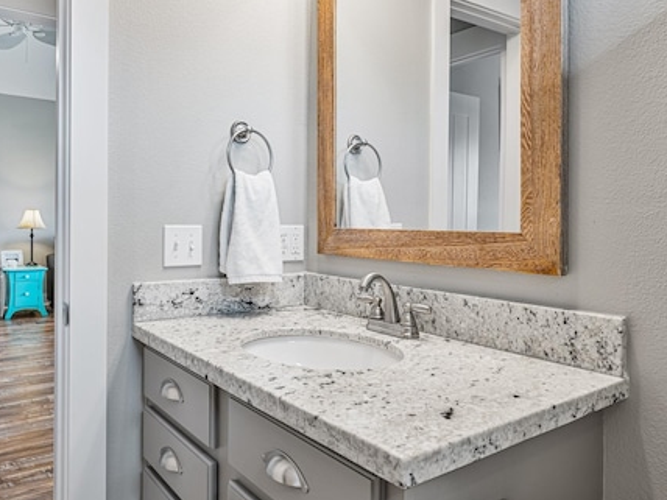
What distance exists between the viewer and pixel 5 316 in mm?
5666

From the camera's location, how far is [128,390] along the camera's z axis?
1.35m

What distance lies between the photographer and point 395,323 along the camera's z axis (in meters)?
1.29

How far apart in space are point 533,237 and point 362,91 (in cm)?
69

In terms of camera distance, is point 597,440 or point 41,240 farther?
point 41,240

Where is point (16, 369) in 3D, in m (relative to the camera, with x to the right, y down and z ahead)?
(-2.37, 0.90, 3.71)

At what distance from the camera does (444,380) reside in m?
0.93

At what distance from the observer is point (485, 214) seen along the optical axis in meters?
1.22

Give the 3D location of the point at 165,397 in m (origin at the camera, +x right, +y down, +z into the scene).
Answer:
(-0.40, 0.35, 1.22)

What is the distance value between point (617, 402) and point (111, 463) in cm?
117

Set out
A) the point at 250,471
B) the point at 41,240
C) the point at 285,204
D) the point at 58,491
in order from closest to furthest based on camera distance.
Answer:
1. the point at 250,471
2. the point at 58,491
3. the point at 285,204
4. the point at 41,240

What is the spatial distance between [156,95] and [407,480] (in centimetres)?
116

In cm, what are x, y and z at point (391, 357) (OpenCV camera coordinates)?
(13, 24, 120)

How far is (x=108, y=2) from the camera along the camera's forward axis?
4.15 ft

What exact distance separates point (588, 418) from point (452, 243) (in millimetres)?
463

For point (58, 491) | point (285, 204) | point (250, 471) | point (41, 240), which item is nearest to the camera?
point (250, 471)

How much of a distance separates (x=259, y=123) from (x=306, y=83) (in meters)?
0.23

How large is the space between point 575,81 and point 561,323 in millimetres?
466

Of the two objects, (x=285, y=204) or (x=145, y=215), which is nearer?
(x=145, y=215)

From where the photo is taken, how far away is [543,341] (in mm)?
1079

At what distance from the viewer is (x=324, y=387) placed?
86 centimetres

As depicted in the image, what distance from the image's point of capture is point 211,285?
4.84ft

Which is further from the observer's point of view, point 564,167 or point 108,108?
point 108,108
